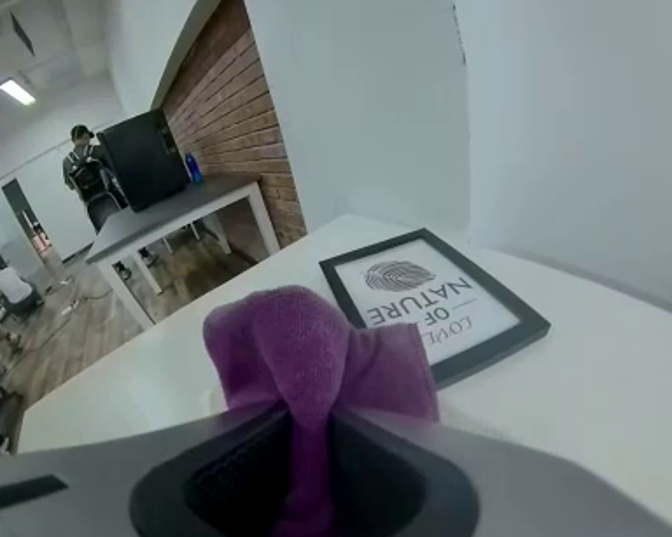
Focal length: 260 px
distance the point at <249, 427> and the point at <338, 62>
Answer in cm. Answer in a sentence. The vector from the point at <249, 427> to the point at <338, 62> has a length of 43.9 centimeters.
Locate the soft purple cloth with one point. Write 'absent' for anything that's not in the picture. <312, 347>
Is the point at <370, 98> less than 80 centimeters away from where the picture was taken? Return a boolean. True
